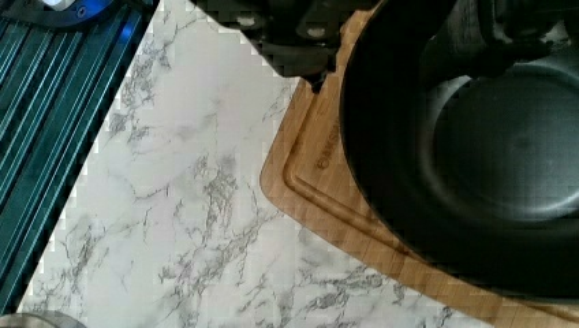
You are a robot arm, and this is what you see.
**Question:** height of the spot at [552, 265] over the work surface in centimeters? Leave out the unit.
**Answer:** 3.9

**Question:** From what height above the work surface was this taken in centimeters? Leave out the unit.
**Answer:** 26.6

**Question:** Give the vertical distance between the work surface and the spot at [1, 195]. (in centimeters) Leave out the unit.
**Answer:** 0.0

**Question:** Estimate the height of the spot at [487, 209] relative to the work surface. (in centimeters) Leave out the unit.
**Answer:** 1.5

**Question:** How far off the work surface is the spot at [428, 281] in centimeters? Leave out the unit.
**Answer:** 1.8

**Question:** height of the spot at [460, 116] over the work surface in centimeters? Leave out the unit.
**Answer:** 1.6

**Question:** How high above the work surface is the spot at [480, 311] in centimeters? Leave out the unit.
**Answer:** 1.7

